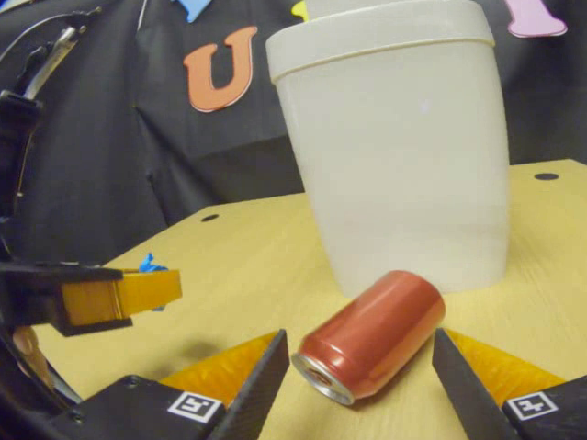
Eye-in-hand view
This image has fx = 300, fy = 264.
The picture puts the white bin near (405, 147) at a depth of 20.8 cm.
The picture puts the red pop can near (368, 321) at a depth of 17.0 cm.
The picture puts the spot at (389, 41) at a depth of 17.3 cm.
The picture puts the spot at (332, 152) at a depth of 23.3 cm.
The picture puts the spot at (247, 165) at a depth of 88.7 cm.
